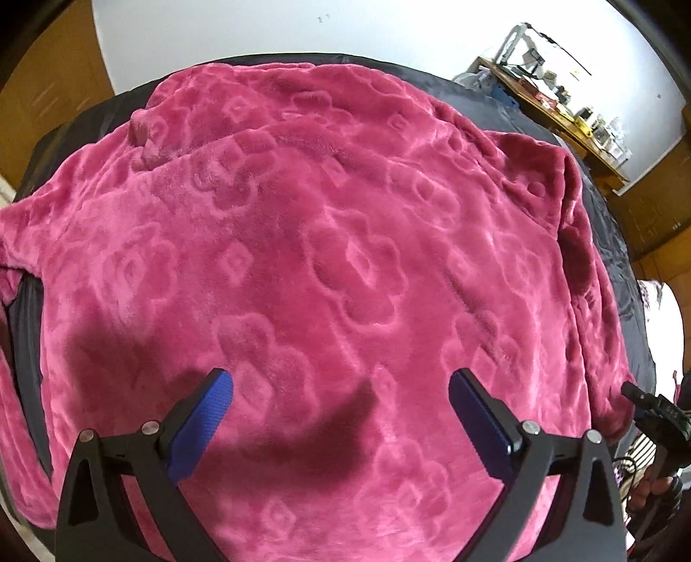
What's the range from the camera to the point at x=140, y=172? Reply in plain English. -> In this image, the depth of the point at x=140, y=172 is roughly 0.167m.
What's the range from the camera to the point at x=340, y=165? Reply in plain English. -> In this image, the depth of the point at x=340, y=165 is roughly 0.185m.
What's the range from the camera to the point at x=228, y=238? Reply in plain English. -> In this image, the depth of the point at x=228, y=238 is roughly 0.156m.
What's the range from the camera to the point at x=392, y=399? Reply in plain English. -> In this image, the depth of the point at x=392, y=399 is roughly 0.146m.
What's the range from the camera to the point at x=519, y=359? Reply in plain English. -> In this image, the depth of the point at x=519, y=359 is roughly 0.167m.
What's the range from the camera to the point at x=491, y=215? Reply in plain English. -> In this image, the depth of the point at x=491, y=215 is roughly 0.211m.
